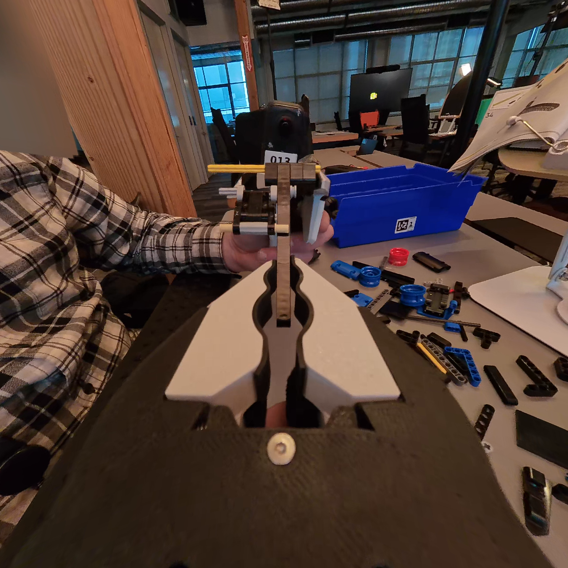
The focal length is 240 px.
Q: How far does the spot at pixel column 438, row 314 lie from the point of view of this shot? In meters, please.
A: Approximately 0.297 m.
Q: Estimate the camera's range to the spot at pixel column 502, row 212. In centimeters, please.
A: It's roughly 55.8 cm from the lens.
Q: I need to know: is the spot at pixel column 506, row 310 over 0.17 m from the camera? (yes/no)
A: Yes.
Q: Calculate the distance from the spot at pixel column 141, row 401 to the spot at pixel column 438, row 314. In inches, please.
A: Close to 13.0 in.
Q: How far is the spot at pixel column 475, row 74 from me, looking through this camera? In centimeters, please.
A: I'd estimate 81.4 cm.
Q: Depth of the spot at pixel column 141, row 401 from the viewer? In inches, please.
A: 2.4 in or so.
